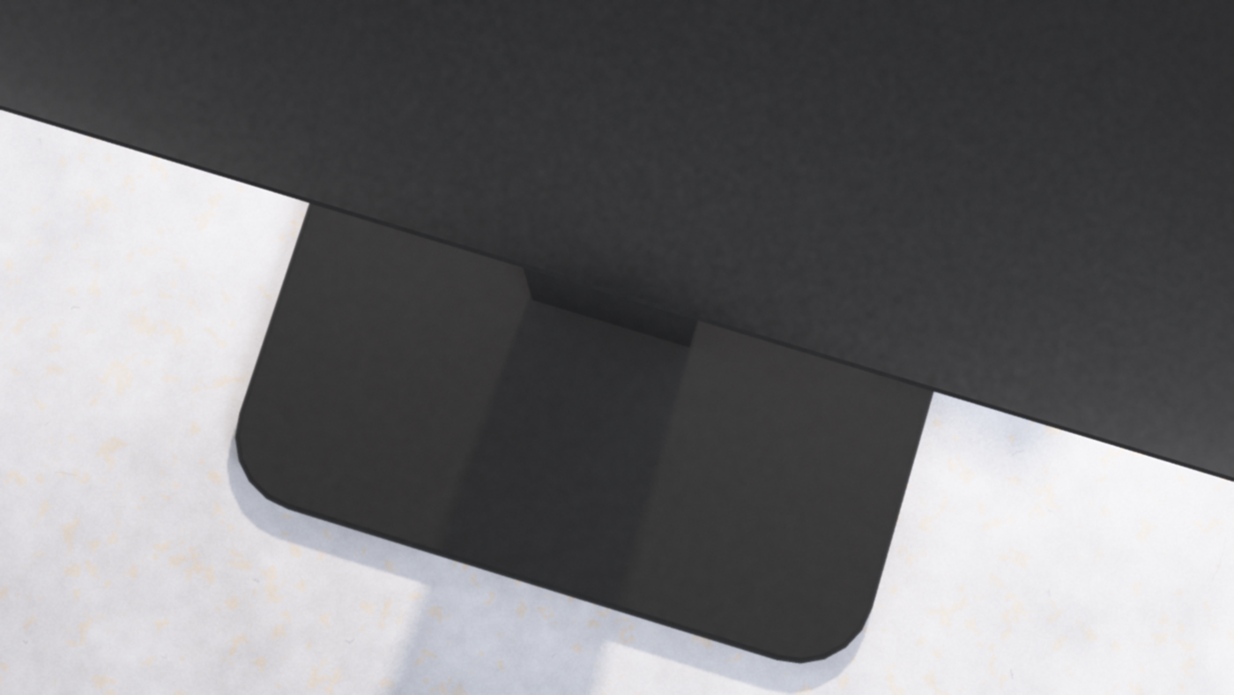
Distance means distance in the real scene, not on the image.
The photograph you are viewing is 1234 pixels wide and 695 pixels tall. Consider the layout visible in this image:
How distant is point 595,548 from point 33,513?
0.622 ft

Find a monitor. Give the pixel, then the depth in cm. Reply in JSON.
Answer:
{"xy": [704, 196], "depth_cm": 33.5}

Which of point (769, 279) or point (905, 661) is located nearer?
point (769, 279)

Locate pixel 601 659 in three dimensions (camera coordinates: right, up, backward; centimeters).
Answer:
(-0.5, -10.4, -60.4)

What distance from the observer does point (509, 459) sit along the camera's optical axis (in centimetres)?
60.3

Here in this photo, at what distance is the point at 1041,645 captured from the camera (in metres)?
0.605

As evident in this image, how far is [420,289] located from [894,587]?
18.7 centimetres

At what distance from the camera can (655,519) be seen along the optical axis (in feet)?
1.969

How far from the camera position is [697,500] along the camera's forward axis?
0.601 meters

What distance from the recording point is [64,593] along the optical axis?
607 millimetres

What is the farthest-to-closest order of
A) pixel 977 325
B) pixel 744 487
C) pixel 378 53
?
pixel 744 487 > pixel 977 325 > pixel 378 53

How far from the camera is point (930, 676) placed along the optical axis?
603 mm

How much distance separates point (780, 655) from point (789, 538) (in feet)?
0.126

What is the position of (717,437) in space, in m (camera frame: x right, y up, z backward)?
(0.034, -0.030, -0.604)

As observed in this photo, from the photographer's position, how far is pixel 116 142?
19.10 inches

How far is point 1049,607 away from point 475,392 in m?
0.204

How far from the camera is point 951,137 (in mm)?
253

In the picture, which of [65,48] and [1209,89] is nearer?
[1209,89]
